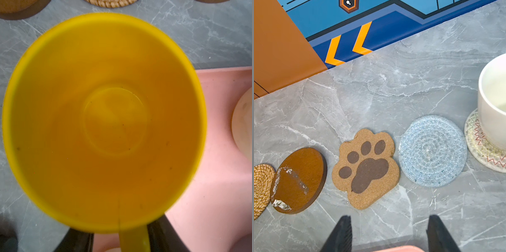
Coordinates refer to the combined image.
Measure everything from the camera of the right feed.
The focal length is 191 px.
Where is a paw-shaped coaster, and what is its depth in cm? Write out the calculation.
Position in the image: (366, 167)
Edge pixels: (338, 188), (394, 145)
Span in pixels = sqrt((394 - 338)^2 + (188 - 145)^2) = 71 px
Physical span: about 11.2 cm
Depth = focal length * physical span / span in pixels = 191 * 11.2 / 71 = 30.1 cm
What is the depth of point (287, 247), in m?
0.291
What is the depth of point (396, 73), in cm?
41.1
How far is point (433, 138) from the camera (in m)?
0.299
